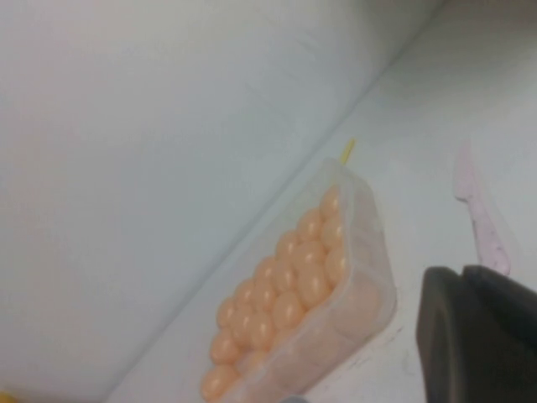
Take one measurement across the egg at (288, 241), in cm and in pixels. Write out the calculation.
Physical size ~ 4.0 cm
Opposite edges: (278, 259), (295, 231)
Size in the image = sqrt((295 - 278)**2 + (259 - 231)**2) = 33 px
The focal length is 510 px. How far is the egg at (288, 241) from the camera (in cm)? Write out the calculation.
Distance = focal length * physical size / size in the image = 510 * 4.0 / 33 = 61.8 cm
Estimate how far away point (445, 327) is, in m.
0.09
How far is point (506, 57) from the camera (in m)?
0.50
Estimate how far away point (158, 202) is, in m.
0.84
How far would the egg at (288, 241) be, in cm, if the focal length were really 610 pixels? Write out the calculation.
Distance = focal length * physical size / size in the image = 610 * 4.0 / 33 = 73.9 cm
